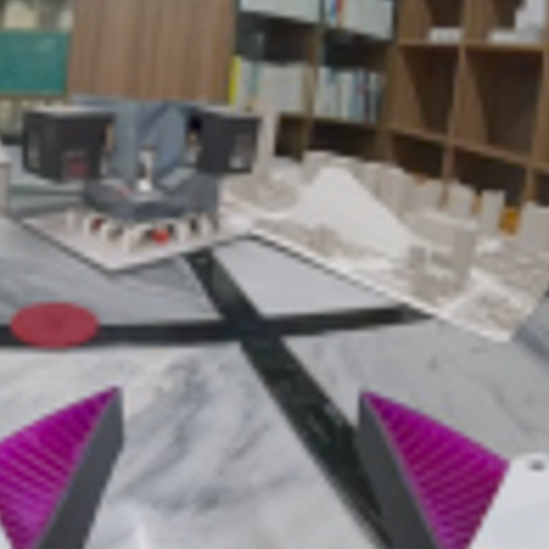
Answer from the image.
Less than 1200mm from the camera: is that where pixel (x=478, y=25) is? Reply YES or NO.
NO
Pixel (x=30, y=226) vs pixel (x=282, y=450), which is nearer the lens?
pixel (x=282, y=450)
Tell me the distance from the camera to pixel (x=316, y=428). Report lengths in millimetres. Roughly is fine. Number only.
375
